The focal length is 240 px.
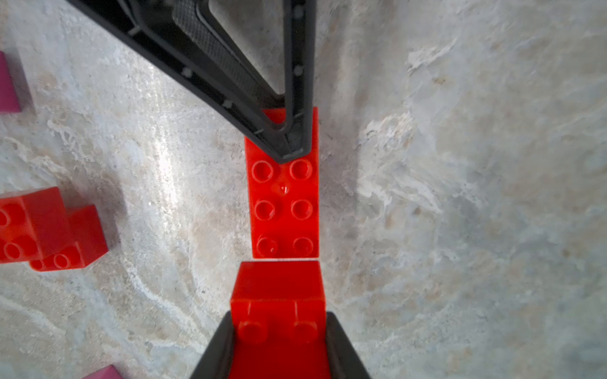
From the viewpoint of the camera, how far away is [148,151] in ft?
0.455

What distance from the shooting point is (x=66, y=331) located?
16.8 centimetres

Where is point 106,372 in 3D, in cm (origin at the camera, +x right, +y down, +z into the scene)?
(-14.6, 12.7, 17.0)

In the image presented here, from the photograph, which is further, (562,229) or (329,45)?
(562,229)

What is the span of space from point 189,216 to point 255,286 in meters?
0.088

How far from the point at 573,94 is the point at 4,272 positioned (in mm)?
369

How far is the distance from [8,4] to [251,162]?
0.162m

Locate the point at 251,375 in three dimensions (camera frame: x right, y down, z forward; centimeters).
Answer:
(-1.6, 5.3, 7.3)

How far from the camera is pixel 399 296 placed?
0.548 ft

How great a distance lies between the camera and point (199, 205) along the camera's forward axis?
14.7 cm

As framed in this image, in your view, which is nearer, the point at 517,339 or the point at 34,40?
the point at 34,40

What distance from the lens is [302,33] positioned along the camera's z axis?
0.068 meters

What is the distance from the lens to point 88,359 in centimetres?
17.4

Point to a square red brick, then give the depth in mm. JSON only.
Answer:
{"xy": [278, 287], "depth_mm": 83}

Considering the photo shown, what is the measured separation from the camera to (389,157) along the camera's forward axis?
0.144 m

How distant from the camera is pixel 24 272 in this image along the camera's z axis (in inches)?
6.13

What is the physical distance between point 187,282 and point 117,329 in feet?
0.221

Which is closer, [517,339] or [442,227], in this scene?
[442,227]
